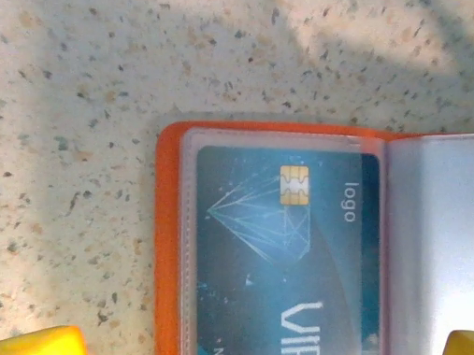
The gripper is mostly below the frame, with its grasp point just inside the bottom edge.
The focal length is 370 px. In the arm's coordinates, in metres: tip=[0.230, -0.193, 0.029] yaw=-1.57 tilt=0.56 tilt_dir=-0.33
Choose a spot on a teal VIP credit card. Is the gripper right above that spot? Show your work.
Teal VIP credit card: at (281, 291)
Going straight down, the gripper lands at: (259, 343)
Offset right in the image ≈ 0.006 m
Offset up in the image ≈ 0.014 m
Image right, in the arm's axes = (cos(yaw), sin(yaw)) = (cos(-1.57), sin(-1.57)) = (0.001, -1.000)
Image up, in the arm's axes = (-sin(yaw), cos(yaw)) = (1.000, 0.001)
Move = offset right * image right + offset up * image up = 0.006 * (0.001, -1.000) + 0.014 * (1.000, 0.001) = (0.014, -0.006) m
New position = tip + move = (0.230, -0.193) + (0.014, -0.006) = (0.244, -0.199) m
Distance to move = sqrt(0.014^2 + (-0.006)^2) = 0.015 m
Lined up (within 0.02 m)? 0.015 < 0.02, so yes
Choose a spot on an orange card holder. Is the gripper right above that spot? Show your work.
Orange card holder: at (166, 272)
Going straight down, the gripper lands at: (259, 343)
Offset right in the image ≈ -0.025 m
Offset up in the image ≈ 0.019 m
Image right, in the arm's axes = (cos(yaw), sin(yaw)) = (cos(-1.57), sin(-1.57)) = (0.001, -1.000)
Image up, in the arm's axes = (-sin(yaw), cos(yaw)) = (1.000, 0.001)
Move = offset right * image right + offset up * image up = -0.025 * (0.001, -1.000) + 0.019 * (1.000, 0.001) = (0.019, 0.025) m
New position = tip + move = (0.230, -0.193) + (0.019, 0.025) = (0.249, -0.168) m
Distance to move = sqrt(0.019^2 + 0.025^2) = 0.031 m
Lined up (within 0.02 m)? 0.031 >= 0.02, so no
